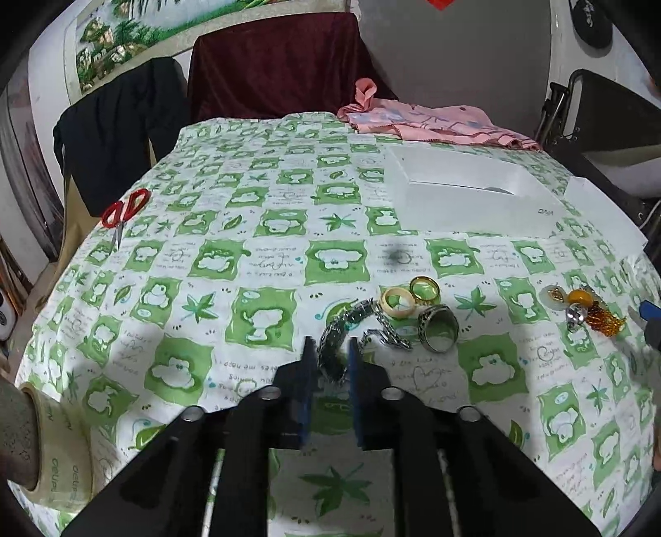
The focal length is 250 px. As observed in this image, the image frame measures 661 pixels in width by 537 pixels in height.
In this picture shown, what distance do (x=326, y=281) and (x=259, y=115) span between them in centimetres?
56.8

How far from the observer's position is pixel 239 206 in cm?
24.1

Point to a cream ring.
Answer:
[397, 302]

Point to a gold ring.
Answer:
(425, 288)

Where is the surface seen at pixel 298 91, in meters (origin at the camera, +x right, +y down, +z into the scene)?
(-0.081, -0.453, 0.482)

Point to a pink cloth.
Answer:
(433, 124)

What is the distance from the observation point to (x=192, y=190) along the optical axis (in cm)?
28.1

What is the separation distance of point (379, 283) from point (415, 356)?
0.056m

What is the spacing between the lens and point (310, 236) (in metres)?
0.203

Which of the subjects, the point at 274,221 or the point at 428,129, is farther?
the point at 428,129

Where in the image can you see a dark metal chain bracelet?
(344, 326)

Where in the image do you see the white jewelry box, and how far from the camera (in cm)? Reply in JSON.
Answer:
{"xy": [471, 191], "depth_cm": 17.7}

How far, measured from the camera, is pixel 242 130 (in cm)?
46.2

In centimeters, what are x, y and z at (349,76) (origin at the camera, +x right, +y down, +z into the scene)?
(4.1, -47.7, 45.1)

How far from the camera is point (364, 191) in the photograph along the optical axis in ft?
0.823

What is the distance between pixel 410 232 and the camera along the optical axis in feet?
0.677

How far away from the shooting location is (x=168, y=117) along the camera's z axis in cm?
53.4

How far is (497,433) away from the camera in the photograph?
48 millimetres

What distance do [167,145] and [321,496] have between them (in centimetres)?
87.5

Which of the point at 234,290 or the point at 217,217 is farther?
the point at 217,217

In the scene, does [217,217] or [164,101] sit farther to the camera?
[164,101]

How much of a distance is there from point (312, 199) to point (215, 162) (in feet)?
0.737

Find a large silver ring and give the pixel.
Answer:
(438, 327)
